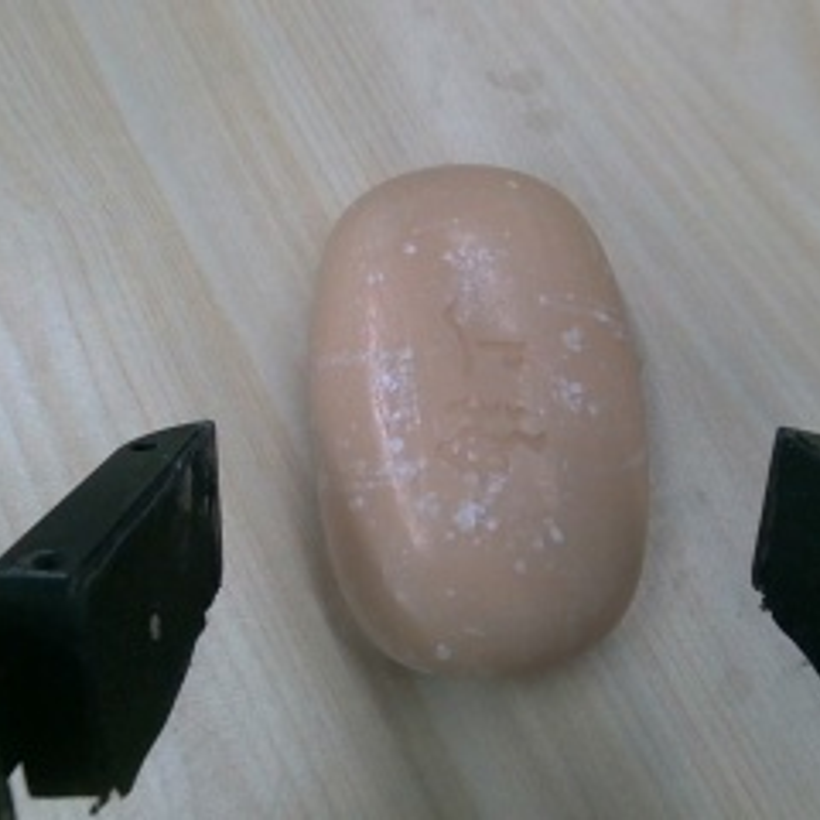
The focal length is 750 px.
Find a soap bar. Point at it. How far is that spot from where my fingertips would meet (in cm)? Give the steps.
Where the fingertips would meet: pixel (474, 452), depth ≈ 11.2 cm
Soap bar: pixel (476, 411), depth ≈ 12.1 cm
Ahead = object depth - fingertip depth = 12.1 - 11.2 = 0.9 cm
Right of the fingertips ≈ 0.1 cm
Down from the fingertips ≈ -0.6 cm
Total distance = sqrt(ahead^2 + right^2 + down^2) = sqrt(0.9^2 + 0.1^2 + (-0.6)^2) = 1.1 cm
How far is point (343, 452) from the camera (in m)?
0.12
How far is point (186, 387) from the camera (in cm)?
14.9
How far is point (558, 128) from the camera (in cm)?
16.2
